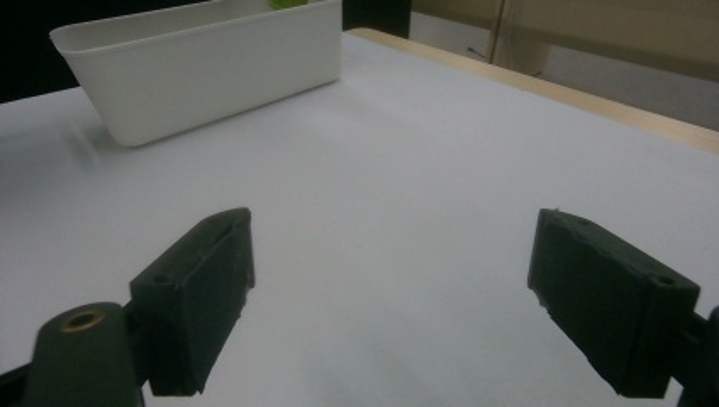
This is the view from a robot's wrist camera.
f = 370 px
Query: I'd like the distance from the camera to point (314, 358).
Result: About 19.3 cm from the camera.
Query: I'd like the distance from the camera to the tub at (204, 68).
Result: About 35.1 cm from the camera.
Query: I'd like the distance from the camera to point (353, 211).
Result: About 27.9 cm from the camera.
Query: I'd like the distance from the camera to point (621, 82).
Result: About 203.8 cm from the camera.
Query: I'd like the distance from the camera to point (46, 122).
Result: About 40.0 cm from the camera.
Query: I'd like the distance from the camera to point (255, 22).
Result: About 35.6 cm from the camera.
